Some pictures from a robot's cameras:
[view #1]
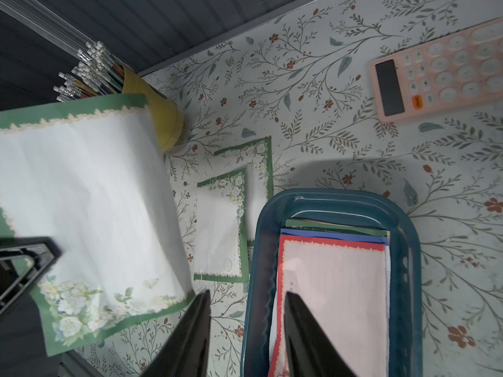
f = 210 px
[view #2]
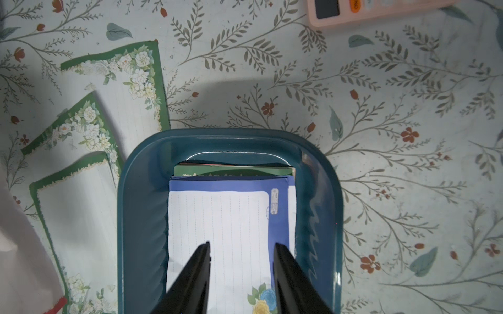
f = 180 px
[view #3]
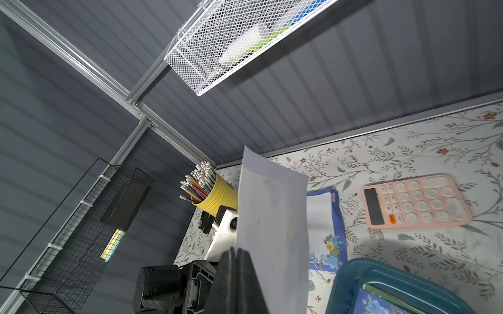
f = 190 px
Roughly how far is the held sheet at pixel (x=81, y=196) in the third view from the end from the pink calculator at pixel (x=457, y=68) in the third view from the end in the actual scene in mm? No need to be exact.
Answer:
About 390 millimeters
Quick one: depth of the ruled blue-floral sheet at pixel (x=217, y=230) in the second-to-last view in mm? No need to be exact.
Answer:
About 177 millimeters
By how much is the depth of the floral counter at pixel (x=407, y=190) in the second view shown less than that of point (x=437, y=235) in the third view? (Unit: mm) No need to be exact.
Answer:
173 millimeters
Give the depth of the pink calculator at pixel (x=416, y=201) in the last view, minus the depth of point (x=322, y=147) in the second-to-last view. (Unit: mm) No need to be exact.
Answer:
197 millimeters
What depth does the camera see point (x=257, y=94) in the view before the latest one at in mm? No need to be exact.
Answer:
About 186 millimeters
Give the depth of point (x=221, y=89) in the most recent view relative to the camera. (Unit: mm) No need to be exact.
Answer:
About 600 millimeters
